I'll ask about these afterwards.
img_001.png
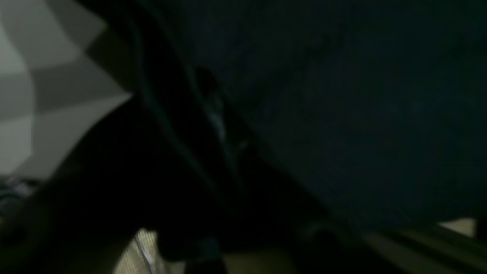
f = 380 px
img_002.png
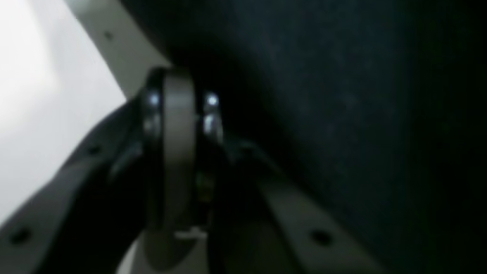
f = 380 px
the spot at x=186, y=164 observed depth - 9 cm
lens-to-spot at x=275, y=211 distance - 7 cm
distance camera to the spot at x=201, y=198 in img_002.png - 10 cm
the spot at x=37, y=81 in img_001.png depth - 11 cm
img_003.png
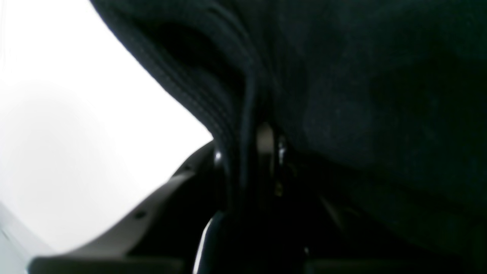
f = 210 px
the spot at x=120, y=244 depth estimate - 5 cm
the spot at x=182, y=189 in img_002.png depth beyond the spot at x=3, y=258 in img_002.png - 4 cm
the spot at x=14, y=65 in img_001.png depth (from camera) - 11 cm
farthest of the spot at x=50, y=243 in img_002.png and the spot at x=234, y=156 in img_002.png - the spot at x=234, y=156 in img_002.png
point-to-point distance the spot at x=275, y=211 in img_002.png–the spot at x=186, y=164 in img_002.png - 3 cm
